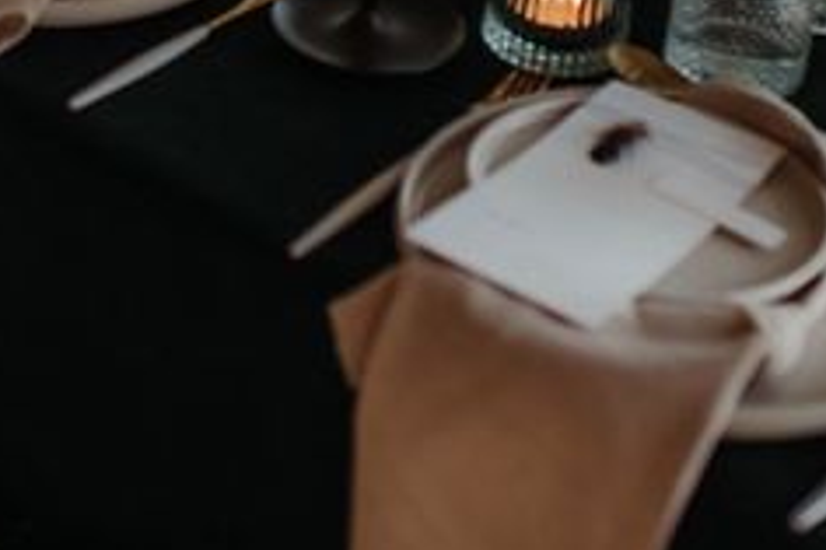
[request] Checking: how far is the beige linen napkin @ (x=516, y=534) from my camera right now?
(A) 46.0 ft
(B) 21.3 ft
(C) 4.5 ft
(D) 9.8 ft
[reply] C
[request] Please tell me whether pixel (x=173, y=1) or pixel (x=705, y=453) is farther from the camera.
(A) pixel (x=705, y=453)
(B) pixel (x=173, y=1)
[reply] B
[request] How much distance lies between the beige linen napkin @ (x=516, y=534) and the white place card @ (x=603, y=204), point to point?
(A) 0.1 ft
(B) 0.3 ft
(C) 0.5 ft
[reply] C
[request] the depth at the white place card @ (x=603, y=204)?
(A) 3.3 ft
(B) 2.2 ft
(C) 4.8 ft
[reply] C
[request] distance from camera to pixel (x=306, y=138)?
(A) 5.1 ft
(B) 2.6 ft
[reply] A
[request] What's the depth to pixel (x=551, y=19)?
(A) 8.8 ft
(B) 24.8 ft
(C) 14.8 ft
(D) 5.3 ft
[reply] D
